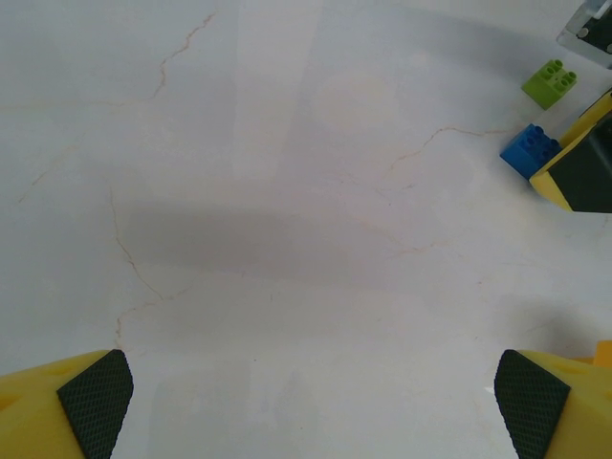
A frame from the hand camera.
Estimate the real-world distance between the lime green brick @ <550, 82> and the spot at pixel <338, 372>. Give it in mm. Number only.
311
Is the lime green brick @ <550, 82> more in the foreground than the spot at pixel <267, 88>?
No
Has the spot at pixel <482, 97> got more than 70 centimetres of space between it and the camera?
No
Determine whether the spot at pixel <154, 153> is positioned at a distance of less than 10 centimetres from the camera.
No
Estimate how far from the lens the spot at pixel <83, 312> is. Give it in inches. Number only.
8.1
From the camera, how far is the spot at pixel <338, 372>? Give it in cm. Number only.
22.1
